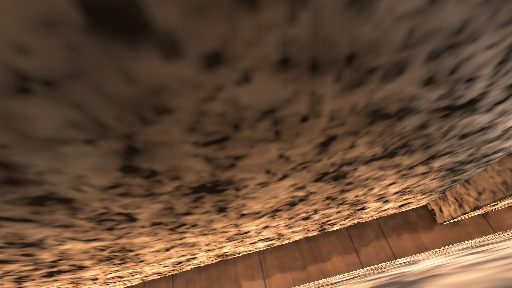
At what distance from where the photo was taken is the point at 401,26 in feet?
0.571

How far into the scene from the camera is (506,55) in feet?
0.762

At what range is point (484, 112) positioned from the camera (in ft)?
1.088

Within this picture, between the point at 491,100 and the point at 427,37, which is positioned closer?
the point at 427,37

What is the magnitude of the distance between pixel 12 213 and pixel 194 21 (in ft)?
1.044

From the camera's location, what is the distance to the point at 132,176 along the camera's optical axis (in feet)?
0.868

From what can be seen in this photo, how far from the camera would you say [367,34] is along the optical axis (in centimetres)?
17.3

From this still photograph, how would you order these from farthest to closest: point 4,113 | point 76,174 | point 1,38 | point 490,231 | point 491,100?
point 490,231
point 491,100
point 76,174
point 4,113
point 1,38

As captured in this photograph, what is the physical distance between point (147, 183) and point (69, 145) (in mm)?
101

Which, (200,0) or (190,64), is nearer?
(200,0)

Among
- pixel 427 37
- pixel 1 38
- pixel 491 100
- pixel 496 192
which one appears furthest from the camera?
pixel 496 192

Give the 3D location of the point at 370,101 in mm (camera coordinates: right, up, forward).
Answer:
(119, 44, 246)

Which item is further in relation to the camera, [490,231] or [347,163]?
[490,231]

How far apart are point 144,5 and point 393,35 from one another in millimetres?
172

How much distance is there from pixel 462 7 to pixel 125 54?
23.5cm

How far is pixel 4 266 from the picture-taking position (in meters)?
0.422

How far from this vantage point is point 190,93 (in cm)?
18.2

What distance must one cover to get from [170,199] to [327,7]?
0.303 m

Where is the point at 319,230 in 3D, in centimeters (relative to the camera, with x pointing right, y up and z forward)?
(23.2, -31.6, 86.7)

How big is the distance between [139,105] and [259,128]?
11.2 cm

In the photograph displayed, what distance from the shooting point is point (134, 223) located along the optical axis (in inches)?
15.27

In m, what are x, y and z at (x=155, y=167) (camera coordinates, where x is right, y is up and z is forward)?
(-0.110, -0.026, 0.260)

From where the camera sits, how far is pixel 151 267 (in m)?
0.739
